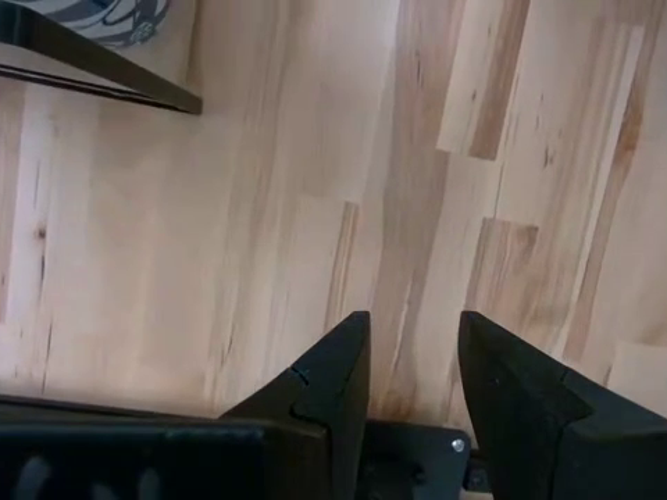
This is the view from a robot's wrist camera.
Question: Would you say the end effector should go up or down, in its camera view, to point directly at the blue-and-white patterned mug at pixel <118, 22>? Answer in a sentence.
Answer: Move up in the image.

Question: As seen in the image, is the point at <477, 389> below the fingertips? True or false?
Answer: True.

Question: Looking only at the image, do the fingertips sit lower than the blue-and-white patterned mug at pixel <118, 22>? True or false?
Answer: True.

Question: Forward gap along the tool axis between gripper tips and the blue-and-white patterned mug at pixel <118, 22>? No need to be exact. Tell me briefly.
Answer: Approx. 5in.

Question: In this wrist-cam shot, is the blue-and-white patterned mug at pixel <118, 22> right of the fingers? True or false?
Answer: false

